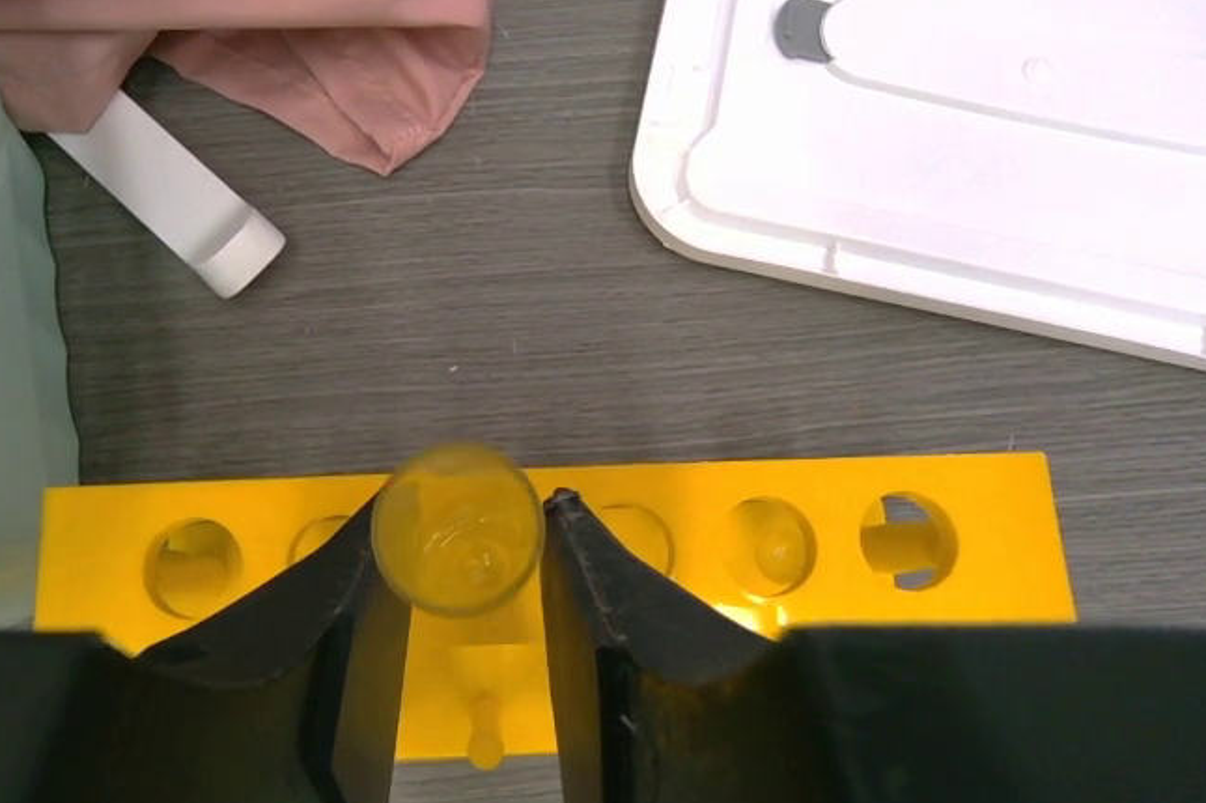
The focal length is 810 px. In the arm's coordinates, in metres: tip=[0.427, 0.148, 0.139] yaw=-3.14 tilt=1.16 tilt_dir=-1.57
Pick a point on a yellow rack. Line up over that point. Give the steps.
Yellow rack: at (827, 594)
Spot straight below the gripper: (472, 505)
Error right in the image ≈ 0.077 m
Error up in the image ≈ -0.015 m
Image right, in the arm's axes = (cos(yaw), sin(yaw)) = (cos(-3.14), sin(-3.14)) = (-1.000, -0.002)
Image up, in the arm's axes = (-sin(yaw), cos(yaw)) = (0.002, -1.000)
Move = error right × image right + error up × image up = 0.077 × (-1.000, -0.002) + (-0.015) × (0.002, -1.000) = (-0.077, 0.015) m
Goal = tip + move = (0.427, 0.148) + (-0.077, 0.015) = (0.350, 0.163) m
Length of the move = √((-0.077)² + 0.015²) = 0.078 m
Lined up before the move (within 0.02 m)? 0.078 ≥ 0.02, so no
